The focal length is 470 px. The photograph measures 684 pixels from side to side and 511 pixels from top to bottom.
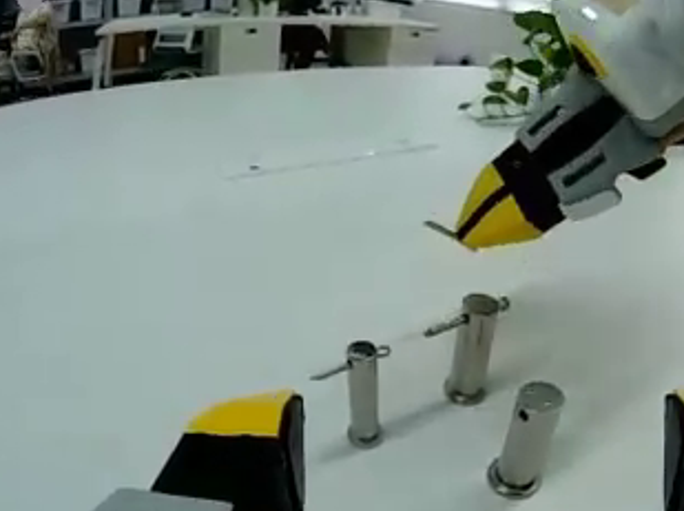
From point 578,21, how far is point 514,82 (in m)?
0.711

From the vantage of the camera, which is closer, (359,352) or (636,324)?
(359,352)

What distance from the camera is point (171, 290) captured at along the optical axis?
13.26 inches

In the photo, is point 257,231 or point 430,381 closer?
point 430,381

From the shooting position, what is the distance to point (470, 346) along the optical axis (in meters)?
0.230

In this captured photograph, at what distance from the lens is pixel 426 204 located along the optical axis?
47.0 centimetres

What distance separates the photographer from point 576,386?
252 mm

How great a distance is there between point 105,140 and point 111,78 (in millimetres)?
4417

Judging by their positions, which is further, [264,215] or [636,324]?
[264,215]

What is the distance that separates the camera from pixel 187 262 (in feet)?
1.210

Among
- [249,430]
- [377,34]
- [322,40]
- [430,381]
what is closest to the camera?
[249,430]

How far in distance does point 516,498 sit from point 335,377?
12.2 centimetres

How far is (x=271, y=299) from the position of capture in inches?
13.10

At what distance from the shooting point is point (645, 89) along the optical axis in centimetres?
16.0

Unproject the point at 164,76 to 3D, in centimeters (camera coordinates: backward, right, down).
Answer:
(-426.2, -188.2, -167.7)

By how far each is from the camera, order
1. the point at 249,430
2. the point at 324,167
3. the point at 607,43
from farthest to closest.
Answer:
the point at 324,167 → the point at 607,43 → the point at 249,430

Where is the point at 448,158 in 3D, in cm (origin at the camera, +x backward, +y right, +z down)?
(-59.0, 13.7, -12.7)

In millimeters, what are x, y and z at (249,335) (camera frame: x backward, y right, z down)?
(-301, -62, 52)

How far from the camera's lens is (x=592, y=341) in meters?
0.286

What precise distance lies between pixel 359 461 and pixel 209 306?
15.8 centimetres

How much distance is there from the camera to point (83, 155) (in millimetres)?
563

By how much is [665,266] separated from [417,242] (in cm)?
23.6
